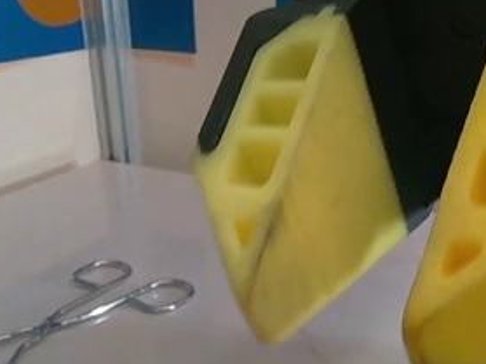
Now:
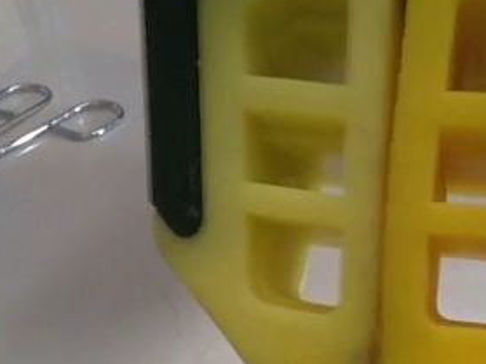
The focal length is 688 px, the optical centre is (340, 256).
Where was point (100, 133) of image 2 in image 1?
[171, 308]
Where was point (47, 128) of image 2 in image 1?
[125, 300]
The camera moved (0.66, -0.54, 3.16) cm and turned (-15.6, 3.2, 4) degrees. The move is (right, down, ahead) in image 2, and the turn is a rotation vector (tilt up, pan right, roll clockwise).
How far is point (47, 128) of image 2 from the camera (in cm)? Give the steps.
Match in image 1: (125, 300)
Lens distortion: small
Without the rotation = (125, 300) rotated by (15.6, -3.2, -4) degrees = (75, 127)
Shift in x = 75 - 47 = 28 px
Pixels from centre = 75 - 340 = -265 px
Depth = (focal length · move right - pixels from centre · move ahead) / shift = (688 · 0.66 - (-265) · 3.16) / 28 = (454.08 - (-837.4)) / 28 = 1291.48 / 28 = 46.1 cm
